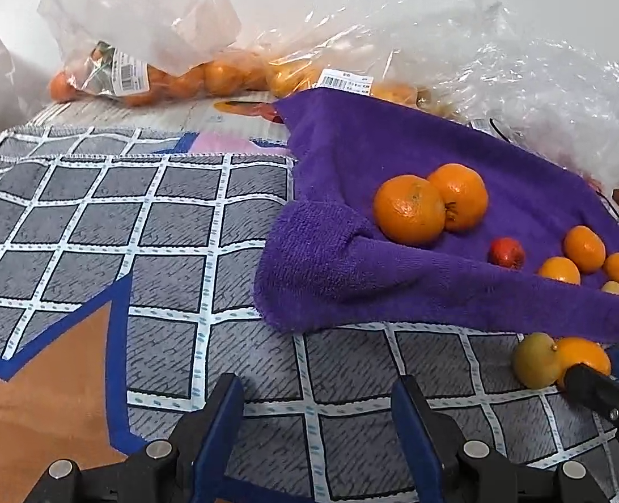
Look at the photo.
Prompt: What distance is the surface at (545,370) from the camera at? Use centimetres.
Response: approx. 13.2 cm

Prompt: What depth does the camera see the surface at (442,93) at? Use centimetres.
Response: approx. 34.2 cm

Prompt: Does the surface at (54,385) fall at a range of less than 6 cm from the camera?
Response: nope

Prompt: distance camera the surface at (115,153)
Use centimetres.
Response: approx. 21.5 cm

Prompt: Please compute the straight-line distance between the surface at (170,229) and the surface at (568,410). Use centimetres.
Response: approx. 23.3 cm

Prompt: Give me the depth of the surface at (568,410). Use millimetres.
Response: approx. 134 mm

